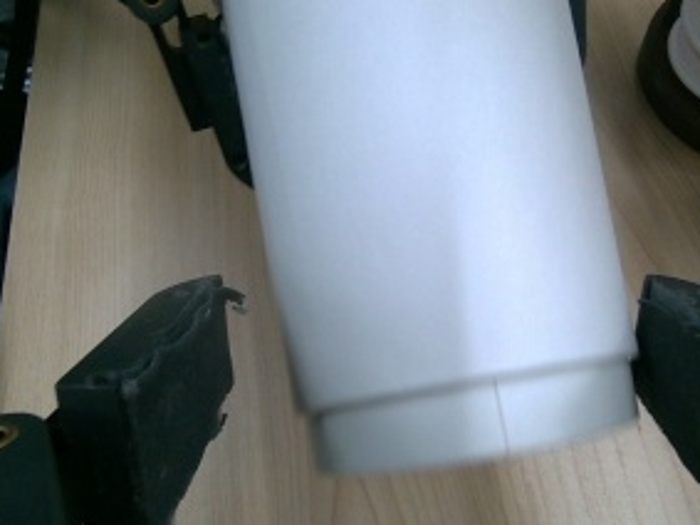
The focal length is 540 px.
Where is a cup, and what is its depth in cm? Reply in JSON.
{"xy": [421, 204], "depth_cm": 8.2}
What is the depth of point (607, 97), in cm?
22.8
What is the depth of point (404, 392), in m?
0.090
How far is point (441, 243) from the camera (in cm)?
8.1
